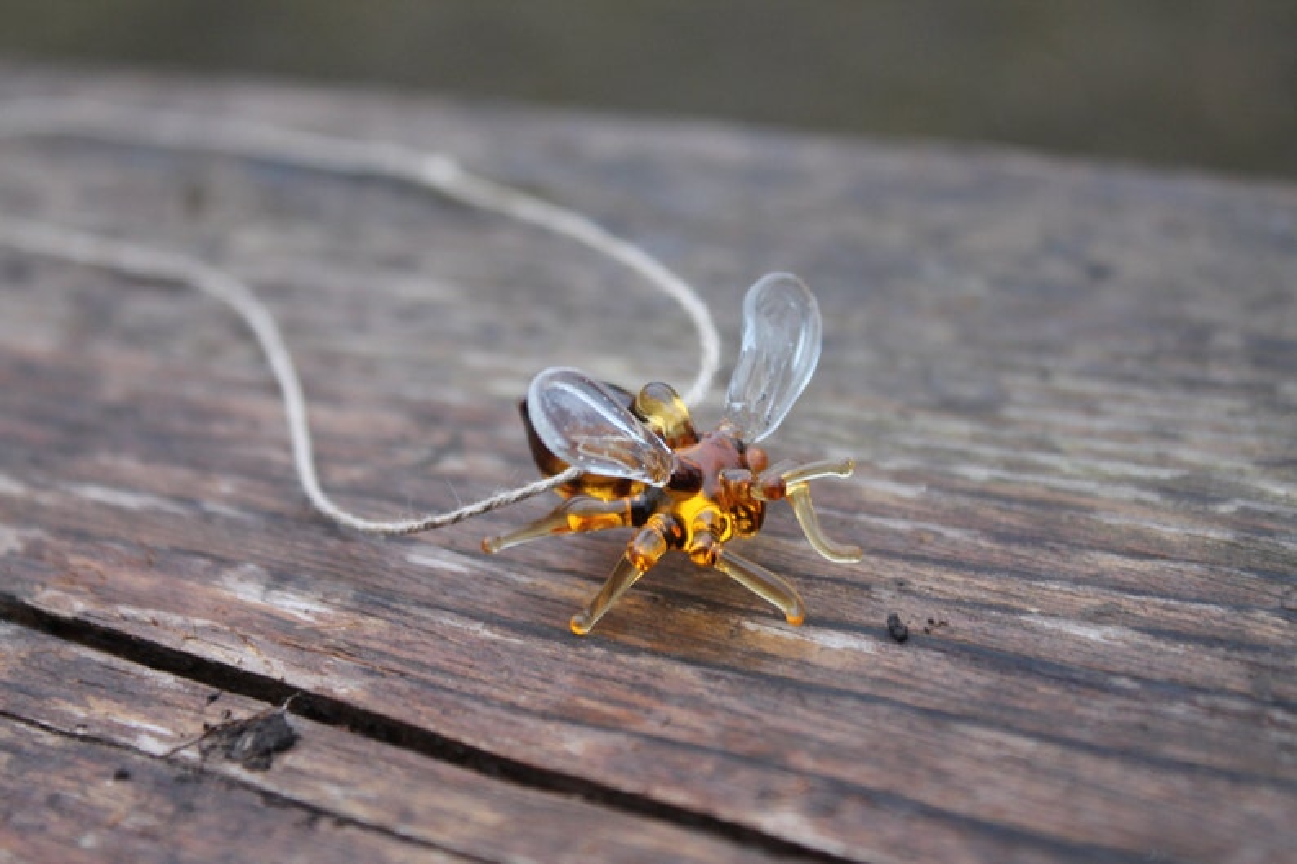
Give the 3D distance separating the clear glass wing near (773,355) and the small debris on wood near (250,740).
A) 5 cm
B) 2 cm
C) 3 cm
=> A)
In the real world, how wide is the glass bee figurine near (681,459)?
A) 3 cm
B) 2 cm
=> A)
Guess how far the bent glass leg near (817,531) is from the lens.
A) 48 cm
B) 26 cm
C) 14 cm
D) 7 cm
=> C)
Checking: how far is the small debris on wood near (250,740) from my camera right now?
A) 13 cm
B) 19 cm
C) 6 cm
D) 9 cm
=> A)
